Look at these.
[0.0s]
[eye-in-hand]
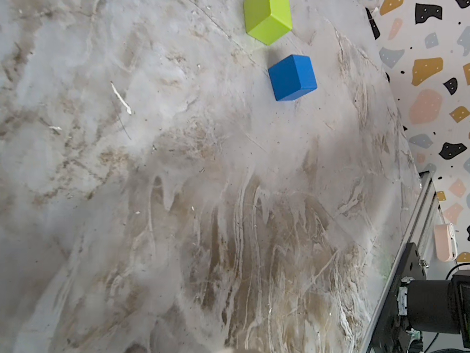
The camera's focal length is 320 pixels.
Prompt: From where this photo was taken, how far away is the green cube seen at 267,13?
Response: roughly 28.6 centimetres

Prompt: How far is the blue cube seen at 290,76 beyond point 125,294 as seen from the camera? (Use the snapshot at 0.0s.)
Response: roughly 12.2 centimetres

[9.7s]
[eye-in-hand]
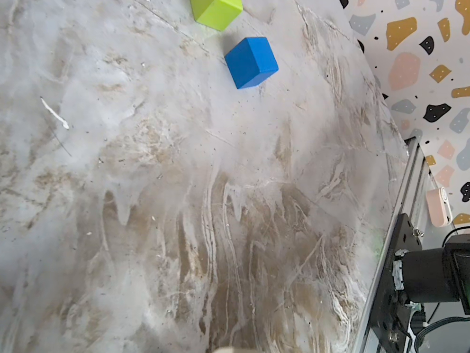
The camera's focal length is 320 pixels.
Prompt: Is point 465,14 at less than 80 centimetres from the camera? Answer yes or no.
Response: yes

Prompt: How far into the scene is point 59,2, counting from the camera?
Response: roughly 21.0 centimetres

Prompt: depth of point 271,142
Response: roughly 31.1 centimetres

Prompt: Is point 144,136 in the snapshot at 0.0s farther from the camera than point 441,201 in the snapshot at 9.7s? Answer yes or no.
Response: no

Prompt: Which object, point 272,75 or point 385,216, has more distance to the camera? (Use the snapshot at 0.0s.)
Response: point 385,216

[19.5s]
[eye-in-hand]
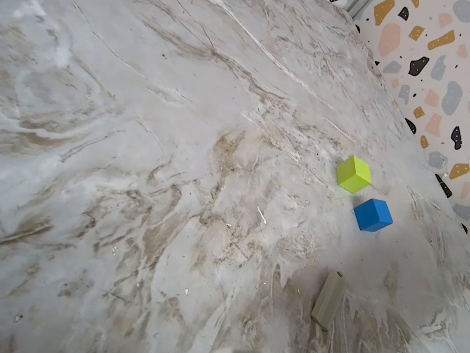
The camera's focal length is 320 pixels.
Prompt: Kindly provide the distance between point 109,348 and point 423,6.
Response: roughly 81.3 centimetres

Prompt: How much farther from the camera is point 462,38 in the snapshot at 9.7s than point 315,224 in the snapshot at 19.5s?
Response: 17.8 centimetres

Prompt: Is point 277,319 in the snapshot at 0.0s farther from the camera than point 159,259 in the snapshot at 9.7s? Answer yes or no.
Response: yes

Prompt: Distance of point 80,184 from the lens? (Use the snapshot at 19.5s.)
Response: roughly 23.2 centimetres

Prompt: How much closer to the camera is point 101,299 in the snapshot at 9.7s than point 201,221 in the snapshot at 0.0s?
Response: 4.9 centimetres

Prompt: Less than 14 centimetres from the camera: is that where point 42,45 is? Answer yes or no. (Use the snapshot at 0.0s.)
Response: no

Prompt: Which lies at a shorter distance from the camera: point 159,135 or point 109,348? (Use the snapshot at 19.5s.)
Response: point 109,348

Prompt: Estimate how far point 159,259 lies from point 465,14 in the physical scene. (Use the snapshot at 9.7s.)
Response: roughly 58.9 centimetres

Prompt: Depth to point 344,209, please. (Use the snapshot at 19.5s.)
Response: roughly 39.5 centimetres

